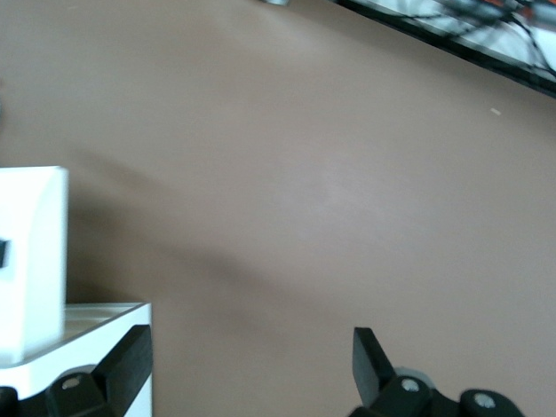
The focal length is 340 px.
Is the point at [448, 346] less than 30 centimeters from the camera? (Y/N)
N
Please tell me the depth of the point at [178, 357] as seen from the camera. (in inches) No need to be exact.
Looks like 23 inches.
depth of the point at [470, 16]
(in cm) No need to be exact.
Looks like 52 centimeters.
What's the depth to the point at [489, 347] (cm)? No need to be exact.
Roughly 54 centimeters.
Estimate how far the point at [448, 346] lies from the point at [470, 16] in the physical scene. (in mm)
Approximately 518 millimeters.
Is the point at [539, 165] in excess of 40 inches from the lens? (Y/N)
N
